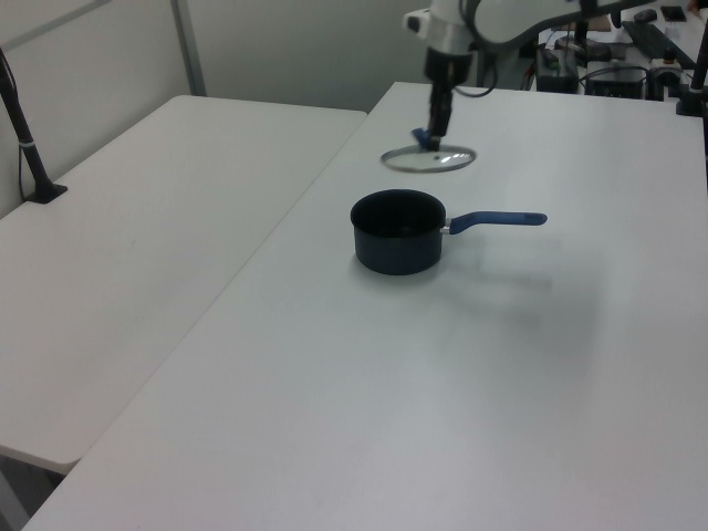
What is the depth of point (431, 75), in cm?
108.2
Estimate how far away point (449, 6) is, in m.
0.999
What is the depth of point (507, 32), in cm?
89.5
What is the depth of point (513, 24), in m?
0.887
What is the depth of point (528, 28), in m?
0.889
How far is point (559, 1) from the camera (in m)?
0.860
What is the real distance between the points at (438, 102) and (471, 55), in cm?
8.8
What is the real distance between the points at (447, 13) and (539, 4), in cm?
17.3
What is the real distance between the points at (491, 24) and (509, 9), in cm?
2.9
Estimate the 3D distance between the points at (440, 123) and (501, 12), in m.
0.243
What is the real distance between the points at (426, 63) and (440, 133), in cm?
11.4
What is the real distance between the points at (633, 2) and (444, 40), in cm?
28.4
